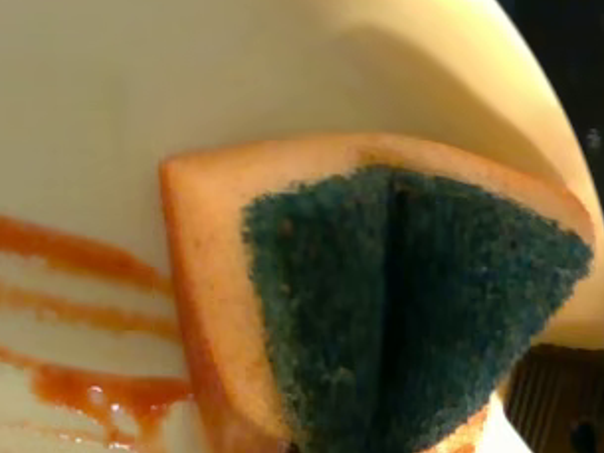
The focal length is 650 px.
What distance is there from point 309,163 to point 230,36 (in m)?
0.019

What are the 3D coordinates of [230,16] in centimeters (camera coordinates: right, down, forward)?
(-0.9, -2.6, 8.2)

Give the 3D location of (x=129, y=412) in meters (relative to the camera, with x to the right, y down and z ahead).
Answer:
(-0.023, 0.025, 0.088)

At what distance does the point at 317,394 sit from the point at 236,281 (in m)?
0.017

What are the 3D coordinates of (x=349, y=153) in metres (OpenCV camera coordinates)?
(0.006, -0.010, 0.086)

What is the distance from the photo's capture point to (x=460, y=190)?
84mm

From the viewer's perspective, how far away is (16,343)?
82mm

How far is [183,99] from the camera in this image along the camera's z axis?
0.084 meters

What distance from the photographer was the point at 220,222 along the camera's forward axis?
0.082 metres

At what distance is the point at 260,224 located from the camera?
8.1 centimetres

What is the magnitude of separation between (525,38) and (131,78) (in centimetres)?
6.5

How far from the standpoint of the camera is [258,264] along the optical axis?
81 millimetres

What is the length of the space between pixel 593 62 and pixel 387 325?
0.068 m

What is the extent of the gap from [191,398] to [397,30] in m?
0.057

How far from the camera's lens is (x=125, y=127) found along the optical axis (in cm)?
8.2

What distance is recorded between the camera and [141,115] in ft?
0.271

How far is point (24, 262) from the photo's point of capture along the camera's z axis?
0.080 meters
